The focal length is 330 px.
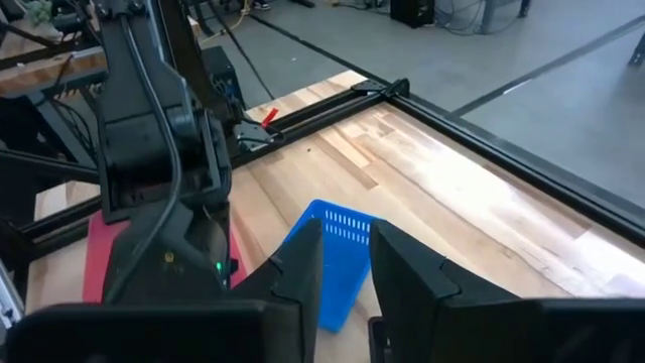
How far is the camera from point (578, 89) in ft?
7.300

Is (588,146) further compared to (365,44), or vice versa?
(365,44)

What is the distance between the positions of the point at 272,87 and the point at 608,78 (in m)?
2.472

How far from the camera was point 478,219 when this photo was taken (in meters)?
0.482

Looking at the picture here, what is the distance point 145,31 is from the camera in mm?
239

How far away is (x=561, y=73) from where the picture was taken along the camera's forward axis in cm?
240.3

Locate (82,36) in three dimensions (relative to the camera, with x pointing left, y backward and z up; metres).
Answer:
(0.946, -1.286, 0.561)

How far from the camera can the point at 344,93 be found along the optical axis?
2.496 ft

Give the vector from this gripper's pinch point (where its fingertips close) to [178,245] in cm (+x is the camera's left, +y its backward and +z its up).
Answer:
(8.4, -6.1, -1.6)

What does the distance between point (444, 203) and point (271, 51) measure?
3.220m

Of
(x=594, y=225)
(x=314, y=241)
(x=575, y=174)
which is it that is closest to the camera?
(x=314, y=241)

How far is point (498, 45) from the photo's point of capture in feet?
9.360

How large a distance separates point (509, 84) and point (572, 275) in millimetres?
2386

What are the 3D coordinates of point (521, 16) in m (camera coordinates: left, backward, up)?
(-1.989, -3.230, 1.608)

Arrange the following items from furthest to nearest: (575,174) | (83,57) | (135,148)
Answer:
1. (575,174)
2. (83,57)
3. (135,148)

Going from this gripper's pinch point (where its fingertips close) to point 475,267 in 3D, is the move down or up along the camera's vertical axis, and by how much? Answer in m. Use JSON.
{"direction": "down", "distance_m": 0.097}

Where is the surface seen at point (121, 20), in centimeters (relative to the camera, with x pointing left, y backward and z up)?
(14.6, -23.8, 11.5)

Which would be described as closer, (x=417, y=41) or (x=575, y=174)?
(x=575, y=174)

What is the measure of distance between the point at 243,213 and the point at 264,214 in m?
0.037

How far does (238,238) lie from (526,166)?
1.553 ft

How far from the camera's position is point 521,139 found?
6.301 ft

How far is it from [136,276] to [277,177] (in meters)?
0.441

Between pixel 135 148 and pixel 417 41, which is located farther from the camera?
pixel 417 41

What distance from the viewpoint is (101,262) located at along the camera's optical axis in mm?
438

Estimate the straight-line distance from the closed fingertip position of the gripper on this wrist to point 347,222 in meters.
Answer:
0.352

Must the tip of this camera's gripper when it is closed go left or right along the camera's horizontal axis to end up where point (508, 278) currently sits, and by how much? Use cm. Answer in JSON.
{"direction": "right", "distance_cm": 22.4}

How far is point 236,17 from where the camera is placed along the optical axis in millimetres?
4059
